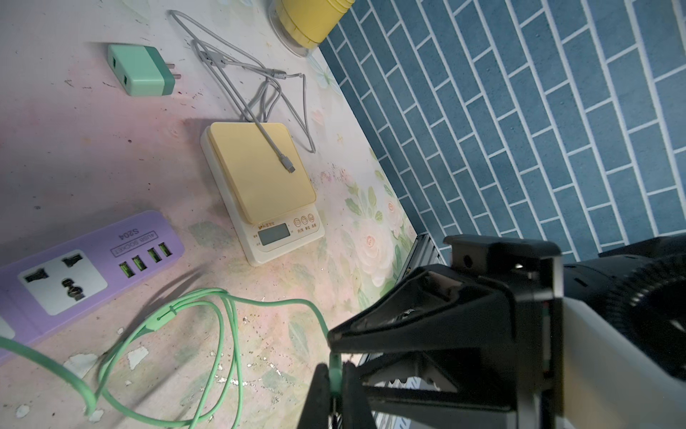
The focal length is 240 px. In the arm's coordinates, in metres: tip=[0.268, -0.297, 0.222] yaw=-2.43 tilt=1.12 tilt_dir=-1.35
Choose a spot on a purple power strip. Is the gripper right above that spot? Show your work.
Purple power strip: at (108, 277)
Spot straight below the gripper: (182, 359)
Error right in the picture: about -0.074 m
Error up in the picture: about 0.055 m
Picture right, in the arm's axes = (cos(yaw), sin(yaw)) = (cos(-2.43), sin(-2.43)) = (-0.757, -0.653)
Picture up, in the arm's axes = (-sin(yaw), cos(yaw)) = (0.653, -0.757)
Move = error right * picture right + error up * picture up = -0.074 * (-0.757, -0.653) + 0.055 * (0.653, -0.757) = (0.092, 0.007) m
New position = tip + move = (0.268, -0.297) + (0.092, 0.007) = (0.360, -0.290) m
Distance to move = sqrt(0.092^2 + 0.007^2) = 0.092 m
Lined up (within 0.02 m)? 0.092 >= 0.02, so no
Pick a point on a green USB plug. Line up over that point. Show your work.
Green USB plug: at (139, 67)
Spot straight below the gripper: (182, 359)
Error right in the picture: about -0.111 m
Error up in the picture: about 0.258 m
Picture right, in the arm's axes = (cos(yaw), sin(yaw)) = (cos(-2.43), sin(-2.43)) = (-0.757, -0.653)
Picture up, in the arm's axes = (-sin(yaw), cos(yaw)) = (0.653, -0.757)
Move = error right * picture right + error up * picture up = -0.111 * (-0.757, -0.653) + 0.258 * (0.653, -0.757) = (0.253, -0.123) m
New position = tip + move = (0.268, -0.297) + (0.253, -0.123) = (0.521, -0.420) m
Distance to move = sqrt(0.253^2 + (-0.123)^2) = 0.281 m
Already lined up (within 0.02 m)? 0.281 >= 0.02, so no
